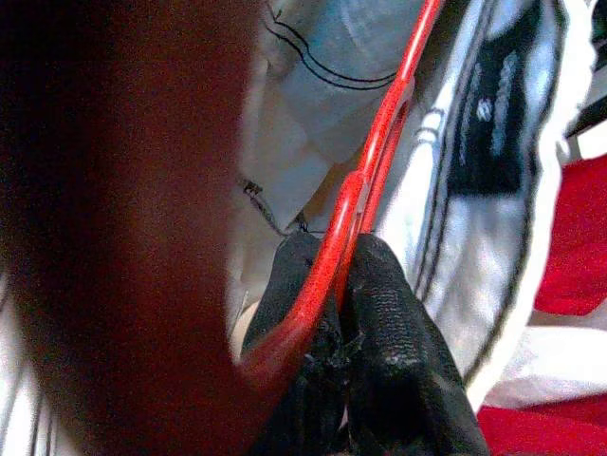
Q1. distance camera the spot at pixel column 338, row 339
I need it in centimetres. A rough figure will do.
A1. 6

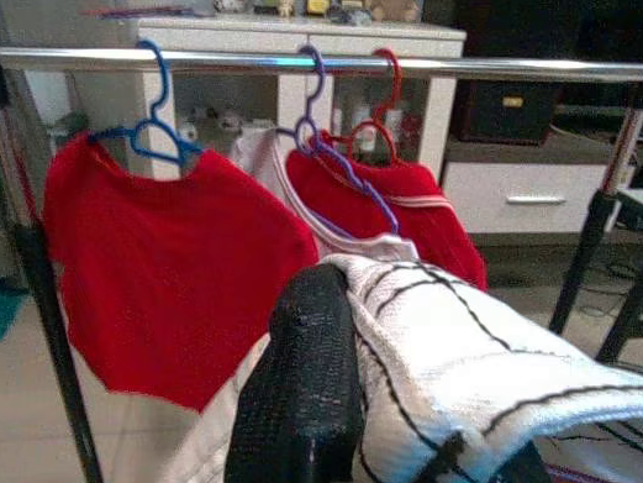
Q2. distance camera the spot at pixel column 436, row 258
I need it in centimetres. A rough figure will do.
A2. 47

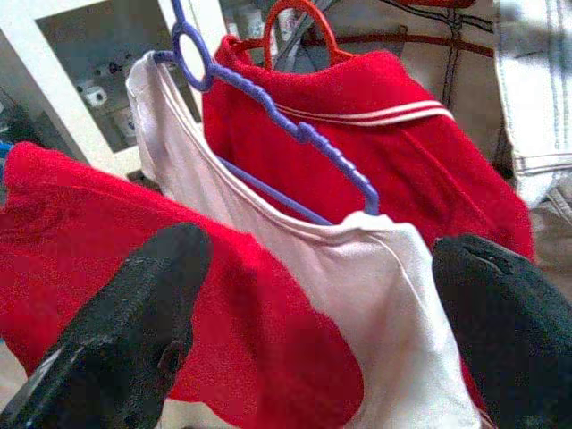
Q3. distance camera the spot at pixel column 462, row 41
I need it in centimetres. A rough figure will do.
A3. 29

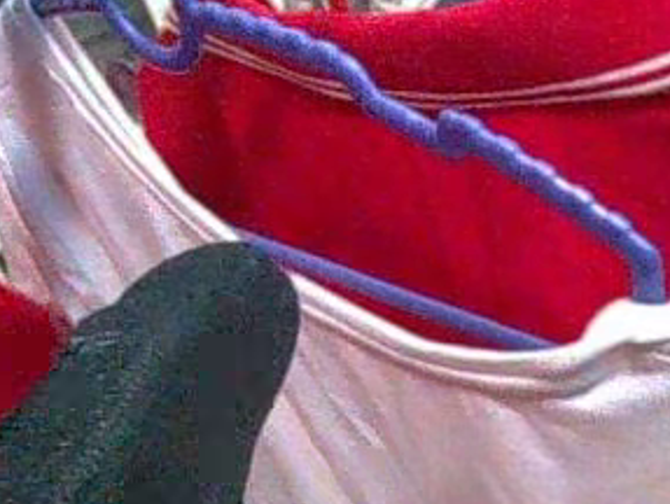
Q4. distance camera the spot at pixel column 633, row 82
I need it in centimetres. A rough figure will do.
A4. 22

